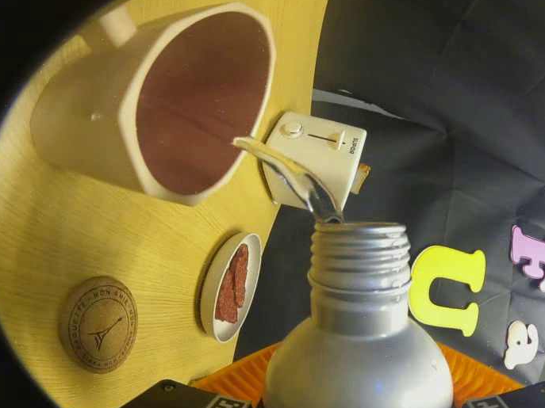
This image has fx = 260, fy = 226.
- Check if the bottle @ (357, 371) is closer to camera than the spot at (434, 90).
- yes
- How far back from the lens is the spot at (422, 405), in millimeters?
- 44 millimeters
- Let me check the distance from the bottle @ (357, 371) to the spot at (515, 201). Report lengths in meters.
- 1.230 meters
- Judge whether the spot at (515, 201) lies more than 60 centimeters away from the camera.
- yes
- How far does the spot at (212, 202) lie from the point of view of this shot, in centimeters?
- 34.0 centimeters
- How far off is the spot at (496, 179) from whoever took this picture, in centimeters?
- 80.8 centimeters
